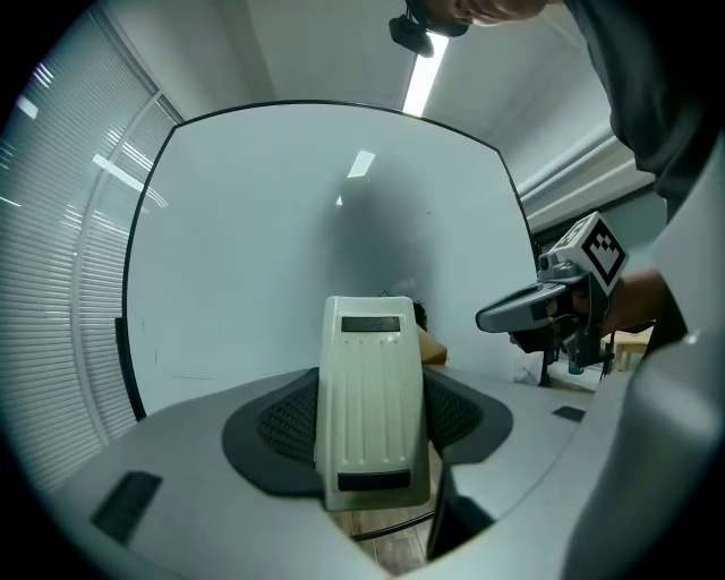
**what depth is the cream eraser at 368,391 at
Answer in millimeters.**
73

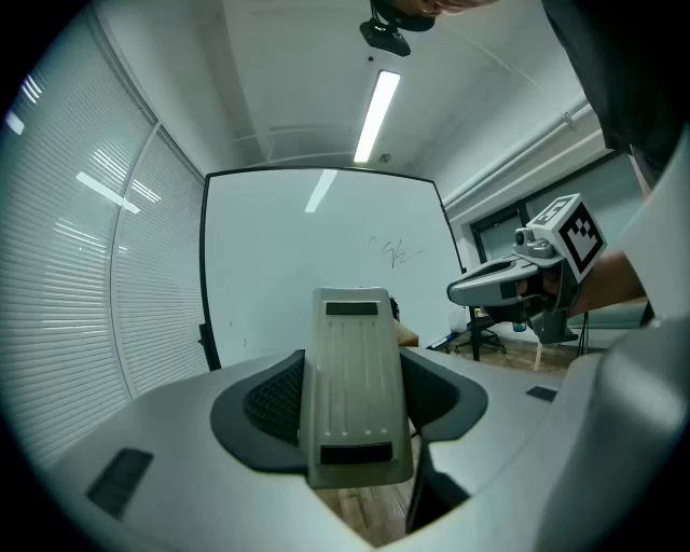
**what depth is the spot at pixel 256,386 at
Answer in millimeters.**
58

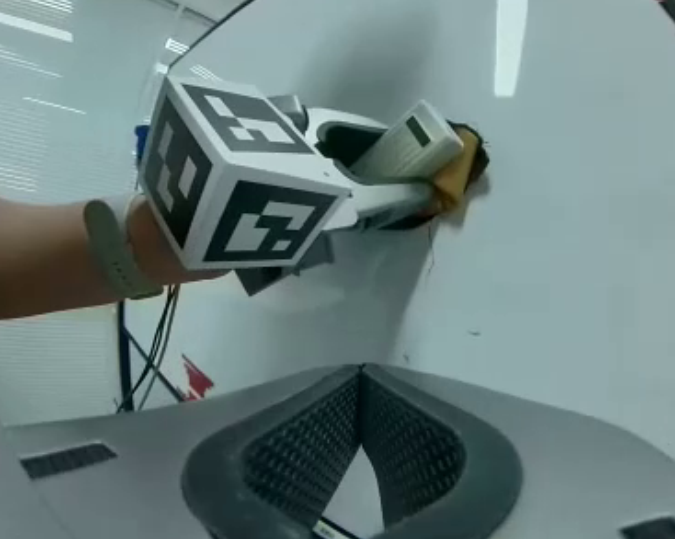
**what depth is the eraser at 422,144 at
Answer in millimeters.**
189

